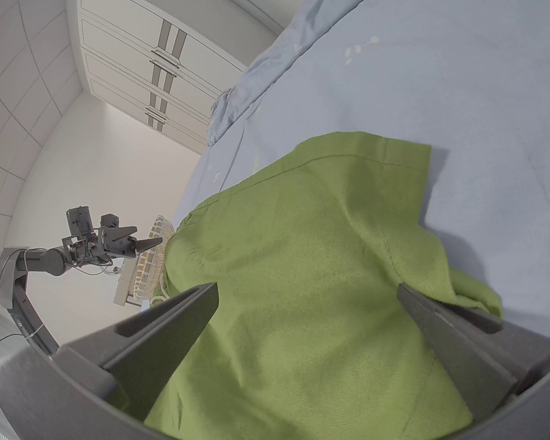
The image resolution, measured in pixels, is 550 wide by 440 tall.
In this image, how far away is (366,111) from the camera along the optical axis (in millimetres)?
122

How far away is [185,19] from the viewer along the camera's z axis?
767 mm

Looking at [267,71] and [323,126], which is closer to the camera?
[323,126]

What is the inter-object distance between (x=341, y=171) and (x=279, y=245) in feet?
0.21

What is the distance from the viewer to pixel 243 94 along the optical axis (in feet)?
2.00

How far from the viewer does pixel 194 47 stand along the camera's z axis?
0.92 metres

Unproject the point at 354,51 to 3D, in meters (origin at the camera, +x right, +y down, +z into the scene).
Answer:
(0.087, -0.193, 0.170)

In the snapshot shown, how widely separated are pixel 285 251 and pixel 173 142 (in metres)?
2.55

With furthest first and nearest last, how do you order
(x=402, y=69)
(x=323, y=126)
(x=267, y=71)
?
(x=267, y=71)
(x=323, y=126)
(x=402, y=69)

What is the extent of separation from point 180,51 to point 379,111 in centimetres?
146.6

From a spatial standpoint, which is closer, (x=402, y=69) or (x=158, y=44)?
(x=402, y=69)

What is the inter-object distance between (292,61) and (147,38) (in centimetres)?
129.1

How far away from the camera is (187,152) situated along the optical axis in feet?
7.48

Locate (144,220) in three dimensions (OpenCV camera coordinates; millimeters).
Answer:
(-2096, 56, 2979)

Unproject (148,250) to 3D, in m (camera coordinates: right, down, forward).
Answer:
(-0.330, 0.086, 0.489)

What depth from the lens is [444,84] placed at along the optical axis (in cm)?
7.2

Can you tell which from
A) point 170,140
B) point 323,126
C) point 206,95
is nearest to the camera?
point 323,126

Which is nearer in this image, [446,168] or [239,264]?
[446,168]

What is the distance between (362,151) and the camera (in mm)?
101

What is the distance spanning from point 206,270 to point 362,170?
0.563ft

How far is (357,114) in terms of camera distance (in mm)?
130

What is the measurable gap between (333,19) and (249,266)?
1.560 feet

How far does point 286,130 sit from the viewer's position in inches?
9.07
